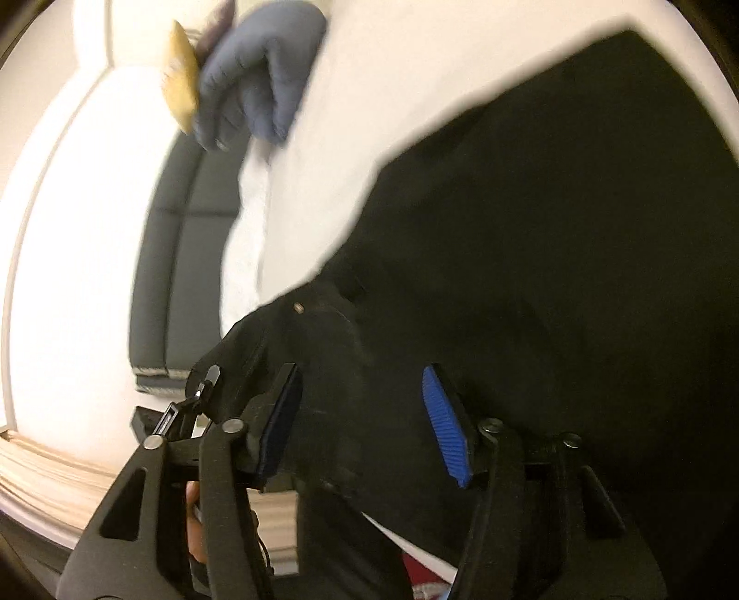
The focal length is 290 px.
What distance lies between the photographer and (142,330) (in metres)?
1.192

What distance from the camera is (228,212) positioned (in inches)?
55.64

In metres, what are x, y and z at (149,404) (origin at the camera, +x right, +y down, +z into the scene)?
(-1.267, 0.621, 1.223)

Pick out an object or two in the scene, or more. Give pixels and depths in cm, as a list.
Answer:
- yellow cushion (180, 88): 56.0 cm
- dark sofa (185, 259): 132.0 cm
- rolled blue-grey duvet (259, 79): 60.2 cm

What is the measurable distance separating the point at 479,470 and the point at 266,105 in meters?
0.941

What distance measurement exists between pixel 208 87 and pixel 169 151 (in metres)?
1.005

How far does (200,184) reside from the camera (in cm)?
134.7

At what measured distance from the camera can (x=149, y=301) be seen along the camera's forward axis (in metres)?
1.214

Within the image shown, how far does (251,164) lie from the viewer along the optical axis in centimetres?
112.0

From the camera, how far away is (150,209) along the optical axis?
120.8 cm

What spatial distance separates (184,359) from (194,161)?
1.143 m

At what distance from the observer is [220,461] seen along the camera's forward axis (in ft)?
0.200

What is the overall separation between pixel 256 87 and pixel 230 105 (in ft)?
0.450

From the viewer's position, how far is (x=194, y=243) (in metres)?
1.345

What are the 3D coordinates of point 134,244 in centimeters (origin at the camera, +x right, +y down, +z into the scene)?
(-130.5, -30.1, 118.6)
